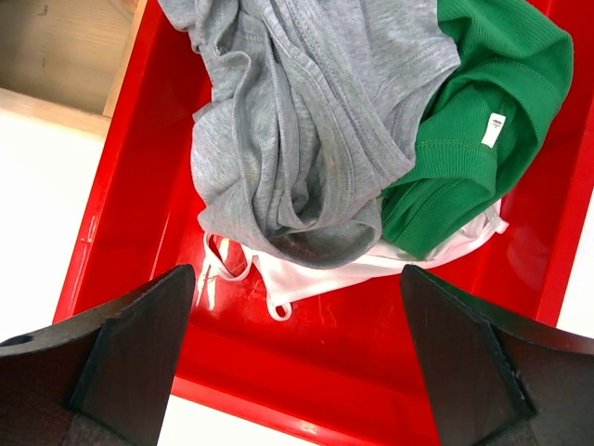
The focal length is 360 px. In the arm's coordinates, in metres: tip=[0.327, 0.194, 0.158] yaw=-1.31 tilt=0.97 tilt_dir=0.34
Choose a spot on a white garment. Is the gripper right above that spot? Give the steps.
White garment: pixel (291, 282)
Going straight down, the gripper lands at: (310, 271)
Offset right in the picture ≈ -0.021 m
Offset up in the picture ≈ -0.011 m
Picture right, in the arm's axes = (cos(yaw), sin(yaw)) = (cos(-1.31), sin(-1.31)) = (0.258, -0.966)
Picture up, in the arm's axes = (-sin(yaw), cos(yaw)) = (0.966, 0.258)
Move = offset right × picture right + offset up × picture up = -0.021 × (0.258, -0.966) + (-0.011) × (0.966, 0.258) = (-0.016, 0.017) m
Target = tip + move = (0.327, 0.194) + (-0.016, 0.017) = (0.311, 0.211) m
Distance to move = √((-0.016)² + 0.017²) = 0.023 m
Lined up (within 0.02 m)? 0.023 ≥ 0.02, so no
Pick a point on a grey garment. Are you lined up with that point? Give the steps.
Grey garment: pixel (325, 84)
Going straight down, the gripper lands at: (310, 271)
Offset right in the picture ≈ 0.012 m
Offset up in the picture ≈ 0.082 m
Picture right, in the arm's axes = (cos(yaw), sin(yaw)) = (cos(-1.31), sin(-1.31)) = (0.258, -0.966)
Picture up, in the arm's axes = (-sin(yaw), cos(yaw)) = (0.966, 0.258)
Move = offset right × picture right + offset up × picture up = 0.012 × (0.258, -0.966) + 0.082 × (0.966, 0.258) = (0.082, 0.010) m
Target = tip + move = (0.327, 0.194) + (0.082, 0.010) = (0.409, 0.204) m
Distance to move = √(0.082² + 0.010²) = 0.083 m
Lined up (within 0.02 m)? 0.083 ≥ 0.02, so no
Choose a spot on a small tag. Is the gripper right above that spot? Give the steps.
Small tag: pixel (496, 120)
Going straight down, the gripper lands at: (310, 271)
Offset right in the picture ≈ 0.108 m
Offset up in the picture ≈ 0.085 m
Picture right, in the arm's axes = (cos(yaw), sin(yaw)) = (cos(-1.31), sin(-1.31)) = (0.258, -0.966)
Picture up, in the arm's axes = (-sin(yaw), cos(yaw)) = (0.966, 0.258)
Move = offset right × picture right + offset up × picture up = 0.108 × (0.258, -0.966) + 0.085 × (0.966, 0.258) = (0.110, -0.082) m
Target = tip + move = (0.327, 0.194) + (0.110, -0.082) = (0.437, 0.112) m
Distance to move = √(0.110² + (-0.082)²) = 0.137 m
Lined up (within 0.02 m)? 0.137 ≥ 0.02, so no
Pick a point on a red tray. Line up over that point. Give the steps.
Red tray: pixel (330, 375)
Going straight down, the gripper lands at: (310, 271)
Offset right in the picture ≈ 0.008 m
Offset up in the picture ≈ -0.080 m
Picture right, in the arm's axes = (cos(yaw), sin(yaw)) = (cos(-1.31), sin(-1.31)) = (0.258, -0.966)
Picture up, in the arm's axes = (-sin(yaw), cos(yaw)) = (0.966, 0.258)
Move = offset right × picture right + offset up × picture up = 0.008 × (0.258, -0.966) + (-0.080) × (0.966, 0.258) = (-0.075, -0.028) m
Target = tip + move = (0.327, 0.194) + (-0.075, -0.028) = (0.252, 0.166) m
Distance to move = √((-0.075)² + (-0.028)²) = 0.080 m
Lined up already (within 0.02 m)? 0.080 ≥ 0.02, so no
